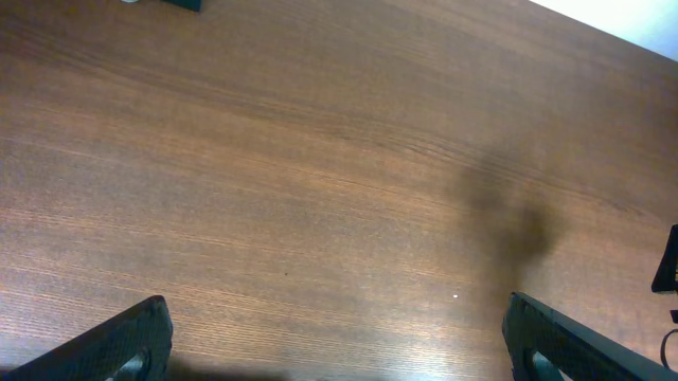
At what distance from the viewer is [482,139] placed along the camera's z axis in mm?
559

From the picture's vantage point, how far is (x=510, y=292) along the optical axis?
0.493 metres

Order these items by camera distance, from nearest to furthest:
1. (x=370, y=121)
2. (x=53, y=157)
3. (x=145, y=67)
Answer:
(x=53, y=157), (x=145, y=67), (x=370, y=121)

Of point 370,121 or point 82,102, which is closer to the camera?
point 82,102

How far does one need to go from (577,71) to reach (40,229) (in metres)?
0.900

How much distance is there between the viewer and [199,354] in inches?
14.06

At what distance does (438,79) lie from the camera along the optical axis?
56.6 cm

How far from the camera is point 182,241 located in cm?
38.2

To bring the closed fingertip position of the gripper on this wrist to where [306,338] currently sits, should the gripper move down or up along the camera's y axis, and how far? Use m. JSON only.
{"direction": "down", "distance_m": 0.135}

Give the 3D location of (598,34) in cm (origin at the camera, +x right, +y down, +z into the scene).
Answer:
(56.5, -34.4, 74.5)

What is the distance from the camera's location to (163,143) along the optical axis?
40.5cm

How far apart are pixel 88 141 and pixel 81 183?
5.0 cm

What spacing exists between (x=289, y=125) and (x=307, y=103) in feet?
0.147

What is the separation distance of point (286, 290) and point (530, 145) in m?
0.474

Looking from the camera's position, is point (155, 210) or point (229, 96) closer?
point (155, 210)

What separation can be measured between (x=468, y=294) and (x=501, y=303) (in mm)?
55

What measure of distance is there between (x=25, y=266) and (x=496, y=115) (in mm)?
657

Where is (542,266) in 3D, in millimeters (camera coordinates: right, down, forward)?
(311, 115, 524)

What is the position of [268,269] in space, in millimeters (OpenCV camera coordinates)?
(-84, 91, 402)

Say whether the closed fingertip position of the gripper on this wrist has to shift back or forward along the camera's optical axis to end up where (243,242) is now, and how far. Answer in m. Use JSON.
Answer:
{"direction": "forward", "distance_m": 0.306}

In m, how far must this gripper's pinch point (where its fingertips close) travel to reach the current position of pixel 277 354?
0.328

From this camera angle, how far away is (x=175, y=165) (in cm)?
40.3

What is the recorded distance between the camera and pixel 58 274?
1.112ft

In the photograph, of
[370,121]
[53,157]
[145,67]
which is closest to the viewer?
[53,157]

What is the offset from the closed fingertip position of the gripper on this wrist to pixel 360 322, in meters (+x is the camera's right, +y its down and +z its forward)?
(0.026, 0.126, 0.323)

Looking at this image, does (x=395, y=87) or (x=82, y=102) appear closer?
(x=82, y=102)

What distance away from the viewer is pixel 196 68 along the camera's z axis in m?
0.444
